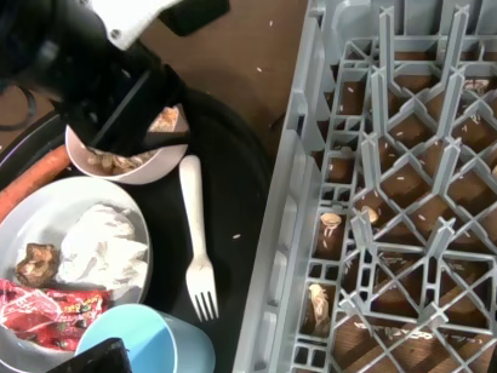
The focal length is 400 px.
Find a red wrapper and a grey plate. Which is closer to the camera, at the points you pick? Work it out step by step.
Red wrapper: at (49, 315), depth ≈ 36.1 cm
Grey plate: at (38, 223), depth ≈ 40.8 cm
Comparison: 36.1 < 40.8
Closer to the camera: red wrapper
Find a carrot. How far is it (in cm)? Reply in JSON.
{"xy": [46, 168], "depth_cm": 40.9}
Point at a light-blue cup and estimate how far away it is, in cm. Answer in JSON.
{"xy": [181, 346], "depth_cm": 27.4}
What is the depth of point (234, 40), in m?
0.44
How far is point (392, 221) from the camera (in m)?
0.31
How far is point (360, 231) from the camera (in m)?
0.28
